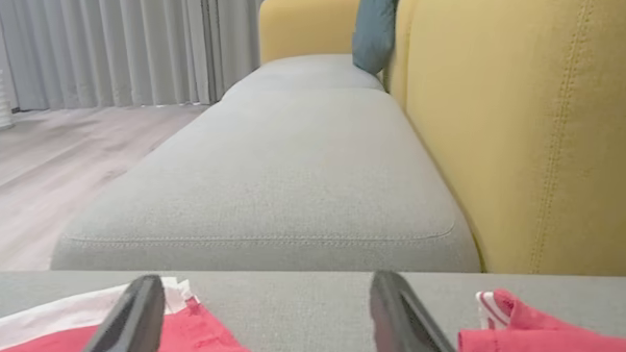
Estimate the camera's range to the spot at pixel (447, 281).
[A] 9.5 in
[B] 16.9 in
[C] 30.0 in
B
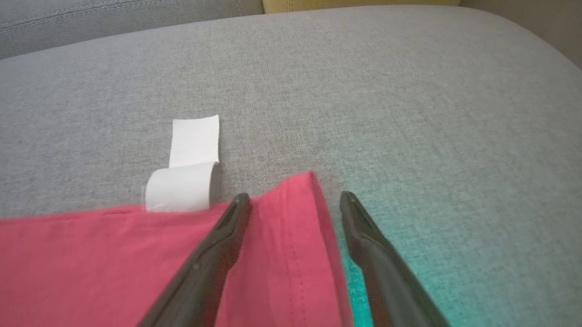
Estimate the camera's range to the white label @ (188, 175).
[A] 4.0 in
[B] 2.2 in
A
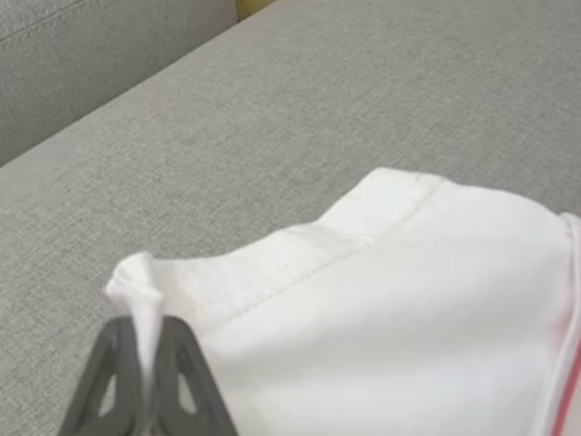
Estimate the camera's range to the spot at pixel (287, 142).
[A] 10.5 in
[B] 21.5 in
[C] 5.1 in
A
